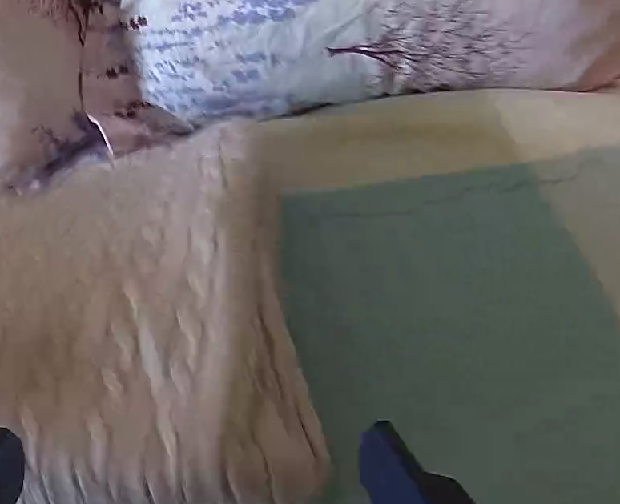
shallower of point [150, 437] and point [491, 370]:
point [150, 437]
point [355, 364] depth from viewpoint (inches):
8
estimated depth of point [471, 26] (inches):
12
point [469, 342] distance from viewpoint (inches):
8
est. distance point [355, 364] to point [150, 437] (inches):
4
